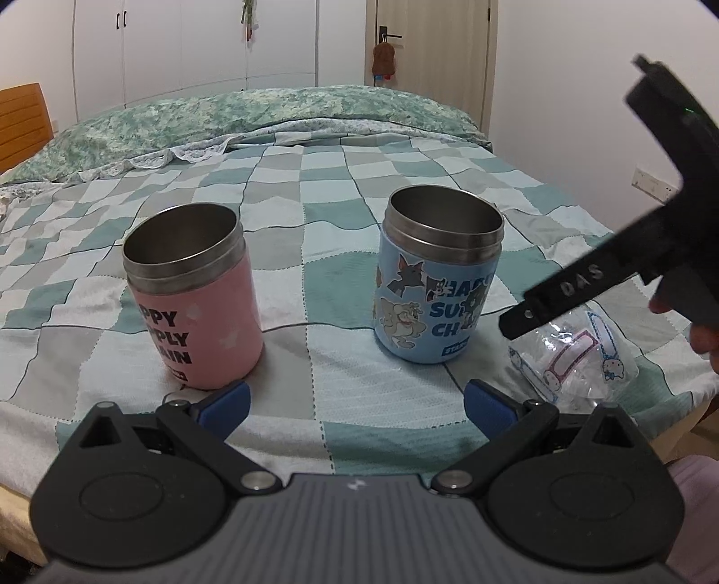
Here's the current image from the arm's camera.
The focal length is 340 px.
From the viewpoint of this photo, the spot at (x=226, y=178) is 59 cm away.
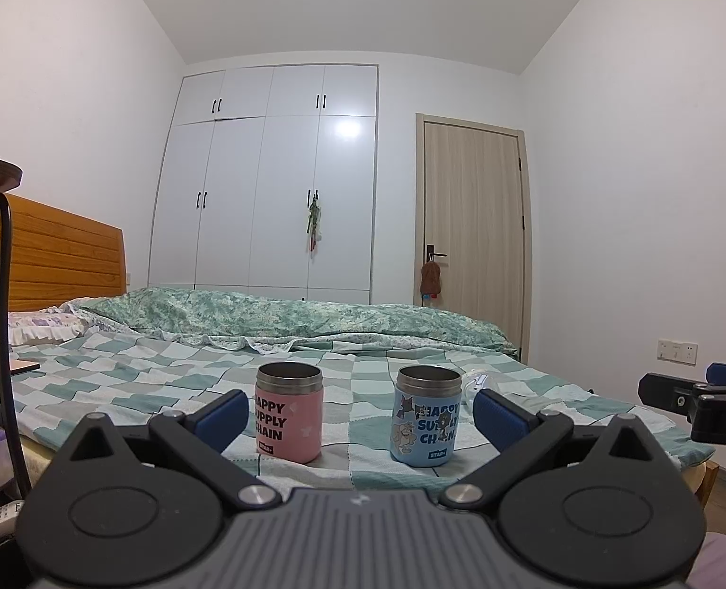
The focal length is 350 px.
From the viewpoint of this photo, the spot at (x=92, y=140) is 149 cm away.
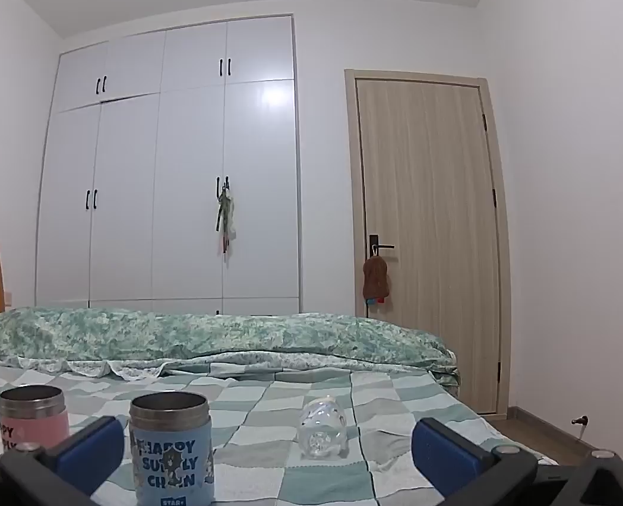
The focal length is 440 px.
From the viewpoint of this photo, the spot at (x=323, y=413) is 55 cm away.
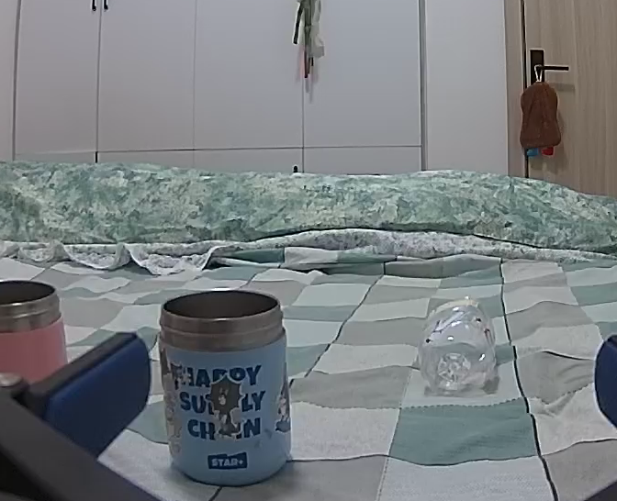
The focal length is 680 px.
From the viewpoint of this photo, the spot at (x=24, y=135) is 270 cm away.
